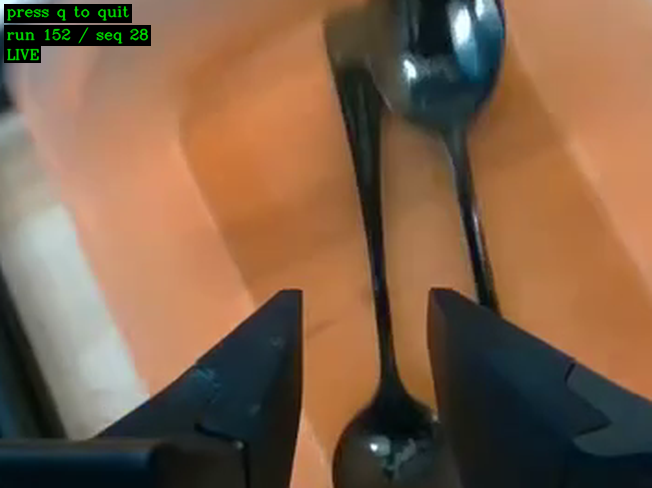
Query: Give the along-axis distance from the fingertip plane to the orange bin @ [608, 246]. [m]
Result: 0.064
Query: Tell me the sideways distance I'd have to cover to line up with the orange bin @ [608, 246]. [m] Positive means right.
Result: 0.075
